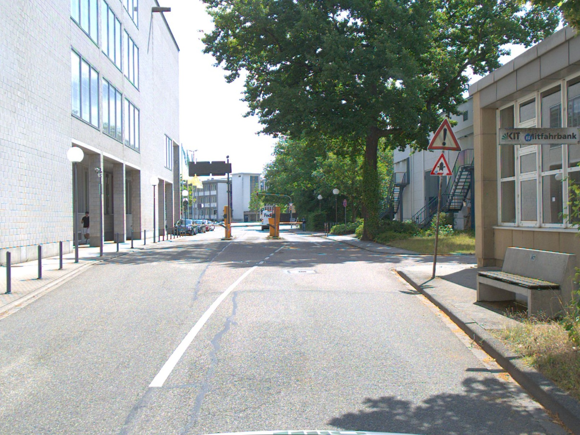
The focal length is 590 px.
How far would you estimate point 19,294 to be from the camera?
479 inches

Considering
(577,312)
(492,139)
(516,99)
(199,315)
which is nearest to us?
(577,312)

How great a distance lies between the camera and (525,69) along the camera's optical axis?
13.6 m

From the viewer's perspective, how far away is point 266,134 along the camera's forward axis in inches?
1292

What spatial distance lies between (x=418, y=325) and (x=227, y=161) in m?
36.6

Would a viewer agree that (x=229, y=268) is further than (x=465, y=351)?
Yes

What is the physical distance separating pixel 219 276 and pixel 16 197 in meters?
9.19

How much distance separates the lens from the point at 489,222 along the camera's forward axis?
1633cm

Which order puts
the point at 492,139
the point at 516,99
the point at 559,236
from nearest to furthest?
the point at 559,236
the point at 516,99
the point at 492,139

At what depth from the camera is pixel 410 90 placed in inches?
1045

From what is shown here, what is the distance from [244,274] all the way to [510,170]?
7.71m

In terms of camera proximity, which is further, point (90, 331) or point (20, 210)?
point (20, 210)

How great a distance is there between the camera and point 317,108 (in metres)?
28.7

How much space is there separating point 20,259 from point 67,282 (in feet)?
21.8

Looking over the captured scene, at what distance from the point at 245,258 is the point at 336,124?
32.2 ft

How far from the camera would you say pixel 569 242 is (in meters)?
12.5

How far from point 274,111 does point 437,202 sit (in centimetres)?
1765

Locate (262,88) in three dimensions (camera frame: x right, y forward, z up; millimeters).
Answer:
(-1713, 36182, 7588)

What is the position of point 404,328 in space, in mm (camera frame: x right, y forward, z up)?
(1557, 8011, -1445)

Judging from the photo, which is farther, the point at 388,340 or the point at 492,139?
the point at 492,139

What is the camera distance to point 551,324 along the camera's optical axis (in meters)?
6.56

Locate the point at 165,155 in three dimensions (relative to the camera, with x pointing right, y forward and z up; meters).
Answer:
(-11.43, 53.57, 5.40)

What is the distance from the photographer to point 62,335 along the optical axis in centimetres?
783
